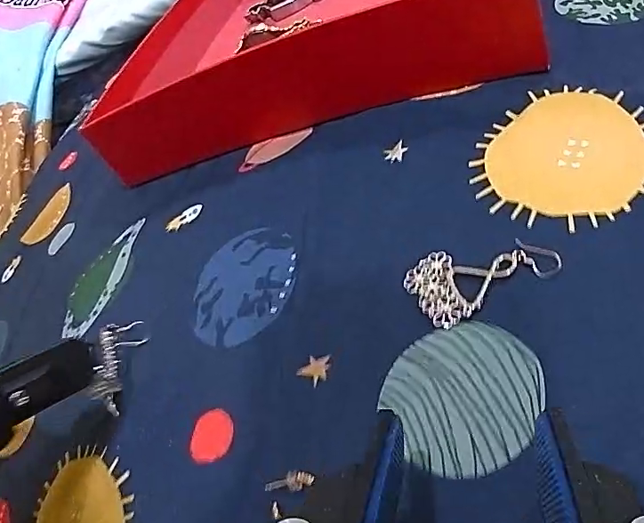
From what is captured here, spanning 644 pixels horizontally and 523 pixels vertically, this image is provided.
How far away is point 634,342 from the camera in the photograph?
130 mm

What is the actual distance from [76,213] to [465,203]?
0.261 meters

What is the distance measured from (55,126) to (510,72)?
492 millimetres

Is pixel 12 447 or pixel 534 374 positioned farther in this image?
pixel 12 447

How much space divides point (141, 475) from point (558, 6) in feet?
0.925

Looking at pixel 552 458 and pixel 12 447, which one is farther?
pixel 12 447

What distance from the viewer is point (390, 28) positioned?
20.9 centimetres

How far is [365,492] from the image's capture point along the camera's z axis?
0.091 meters

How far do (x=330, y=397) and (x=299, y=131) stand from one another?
5.61 inches

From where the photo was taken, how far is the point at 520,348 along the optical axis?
14.7 centimetres

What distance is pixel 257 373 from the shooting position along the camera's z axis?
18.7 cm

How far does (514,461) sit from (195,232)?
0.580ft

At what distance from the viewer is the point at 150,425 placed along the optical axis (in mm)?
198

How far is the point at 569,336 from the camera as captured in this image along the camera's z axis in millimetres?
141

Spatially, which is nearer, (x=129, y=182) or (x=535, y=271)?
(x=535, y=271)

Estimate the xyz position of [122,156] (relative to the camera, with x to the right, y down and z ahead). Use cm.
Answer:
(-11.4, -5.8, 29.2)

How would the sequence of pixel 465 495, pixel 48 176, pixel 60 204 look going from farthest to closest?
pixel 48 176 → pixel 60 204 → pixel 465 495

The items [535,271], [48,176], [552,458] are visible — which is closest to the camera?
[552,458]

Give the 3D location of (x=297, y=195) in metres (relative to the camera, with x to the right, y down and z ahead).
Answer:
(-0.011, -0.028, 0.233)

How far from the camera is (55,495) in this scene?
0.202 m

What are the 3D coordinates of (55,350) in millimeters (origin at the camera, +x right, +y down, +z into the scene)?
(-101, 30, 186)

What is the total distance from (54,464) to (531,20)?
27.2 cm

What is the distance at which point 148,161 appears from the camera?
292mm
